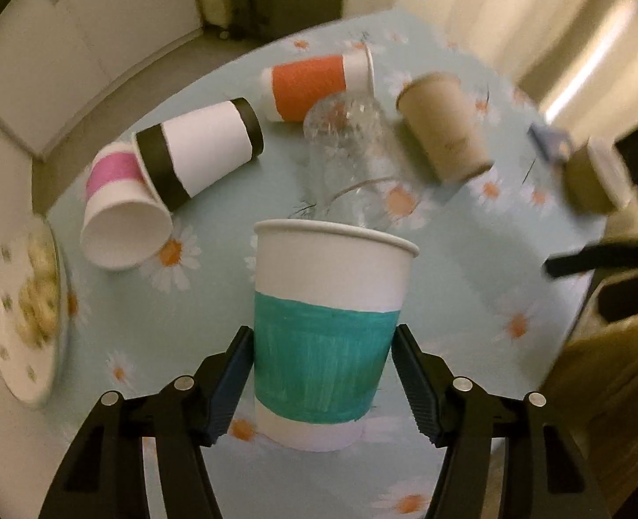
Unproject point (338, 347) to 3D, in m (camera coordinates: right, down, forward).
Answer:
(0.007, 0.031, 0.091)

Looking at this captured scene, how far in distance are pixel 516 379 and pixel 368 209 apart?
0.204 meters

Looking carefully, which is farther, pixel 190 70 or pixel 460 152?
pixel 190 70

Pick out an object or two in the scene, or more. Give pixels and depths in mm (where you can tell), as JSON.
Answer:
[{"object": "clear glass", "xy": [351, 160]}, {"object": "pink-banded cup", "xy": [116, 215], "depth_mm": 149}, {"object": "orange-banded cup", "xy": [315, 85], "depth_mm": 182}, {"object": "black-banded cup", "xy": [200, 152], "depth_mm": 169}, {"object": "brown cup", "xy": [447, 131], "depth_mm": 182}, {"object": "teal band", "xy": [324, 343]}]

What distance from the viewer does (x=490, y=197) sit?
224 mm

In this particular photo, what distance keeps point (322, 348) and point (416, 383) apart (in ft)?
0.115

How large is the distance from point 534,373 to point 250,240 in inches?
11.18

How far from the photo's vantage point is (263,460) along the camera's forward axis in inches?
6.37

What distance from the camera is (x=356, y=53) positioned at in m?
0.174

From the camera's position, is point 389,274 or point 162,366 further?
point 162,366

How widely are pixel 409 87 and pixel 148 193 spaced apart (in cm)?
22.1

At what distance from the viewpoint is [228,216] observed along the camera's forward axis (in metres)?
0.210

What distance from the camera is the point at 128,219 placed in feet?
0.523

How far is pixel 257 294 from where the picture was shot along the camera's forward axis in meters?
0.103

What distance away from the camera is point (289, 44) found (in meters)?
0.276

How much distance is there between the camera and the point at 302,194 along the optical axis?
217 mm

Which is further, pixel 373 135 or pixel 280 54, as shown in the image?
pixel 280 54

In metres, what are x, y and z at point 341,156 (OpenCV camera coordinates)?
(0.013, -0.063, 0.157)
